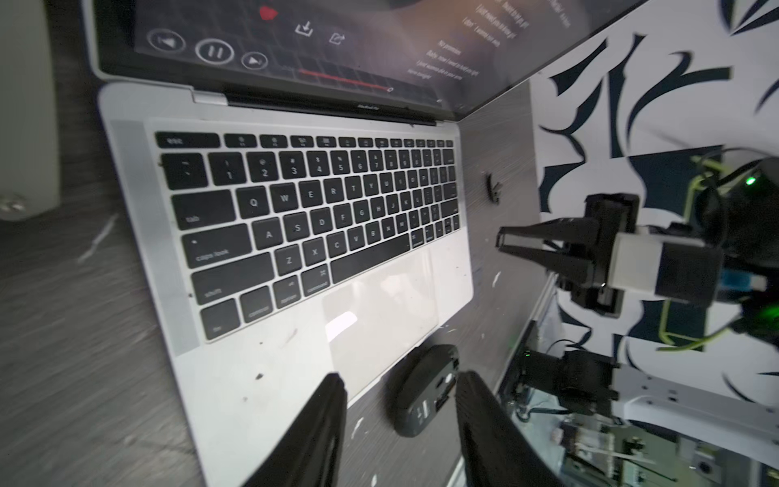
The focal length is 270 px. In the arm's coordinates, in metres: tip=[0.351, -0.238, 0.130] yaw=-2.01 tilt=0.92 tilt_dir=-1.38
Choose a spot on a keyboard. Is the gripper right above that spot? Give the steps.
Keyboard: pixel (317, 207)
Where the gripper would land: (272, 325)
Gap right in the picture ≈ 0.031 m
Gap up in the picture ≈ 0.071 m
Picture right, in the arm's axes = (cos(yaw), sin(yaw)) = (cos(-2.01), sin(-2.01)) = (-0.425, -0.905)
Picture up, in the arm's axes = (-sin(yaw), cos(yaw)) = (0.905, -0.425)
Move = gap right * picture right + gap up * picture up = 0.031 * (-0.425, -0.905) + 0.071 * (0.905, -0.425) = (0.051, -0.058) m
Target = tip + move = (0.351, -0.238) + (0.051, -0.058) = (0.402, -0.296) m
Distance to move = sqrt(0.051^2 + (-0.058)^2) = 0.077 m
Lined up (within 0.02 m)? 0.077 >= 0.02, so no
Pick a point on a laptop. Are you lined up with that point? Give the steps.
Laptop: pixel (280, 114)
Where the gripper would land: (272, 325)
Gap right in the picture ≈ 0.002 m
Gap up in the picture ≈ 0.123 m
Picture right, in the arm's axes = (cos(yaw), sin(yaw)) = (cos(-2.01), sin(-2.01)) = (-0.425, -0.905)
Picture up, in the arm's axes = (-sin(yaw), cos(yaw)) = (0.905, -0.425)
Move = gap right * picture right + gap up * picture up = 0.002 * (-0.425, -0.905) + 0.123 * (0.905, -0.425) = (0.110, -0.054) m
Target = tip + move = (0.351, -0.238) + (0.110, -0.054) = (0.461, -0.292) m
Distance to move = sqrt(0.110^2 + (-0.054)^2) = 0.123 m
Lined up (within 0.02 m)? 0.123 >= 0.02, so no
